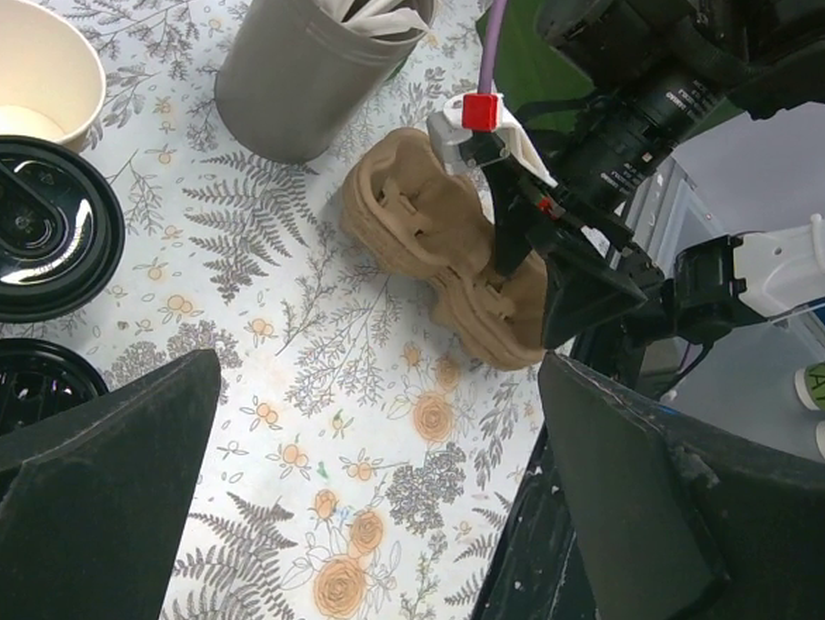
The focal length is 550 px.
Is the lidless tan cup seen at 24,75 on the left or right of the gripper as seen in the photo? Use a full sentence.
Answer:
In this image, the lidless tan cup seen at 24,75 sits on the gripper's left.
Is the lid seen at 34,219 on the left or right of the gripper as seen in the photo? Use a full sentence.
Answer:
In this image, the lid seen at 34,219 sits on the gripper's left.
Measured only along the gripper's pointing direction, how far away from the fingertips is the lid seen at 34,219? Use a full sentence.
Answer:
The remaining forward travel before the fingers are even with the lid seen at 34,219 is 0.106 m.
